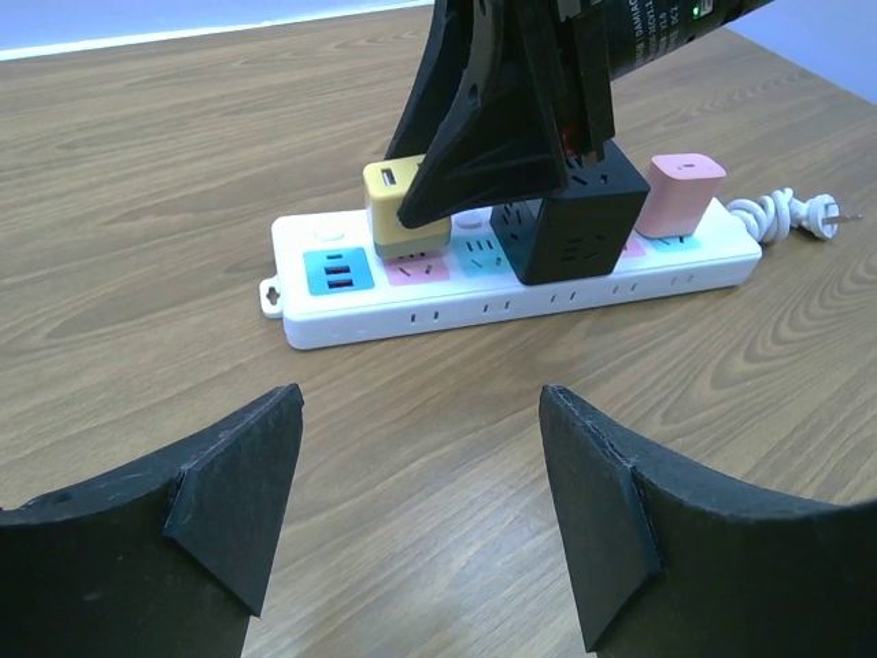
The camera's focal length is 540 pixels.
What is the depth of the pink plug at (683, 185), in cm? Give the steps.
Real span ≈ 4.9 cm
Endpoints: (671, 236), (691, 153)
Apparent span = √((691 - 671)² + (236 - 153)²) = 85 px
Depth = focal length × real span / apparent span = 540 × 4.9 / 85 = 31.1 cm
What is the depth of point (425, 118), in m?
0.247
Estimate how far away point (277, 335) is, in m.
0.292
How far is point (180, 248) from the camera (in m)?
0.322
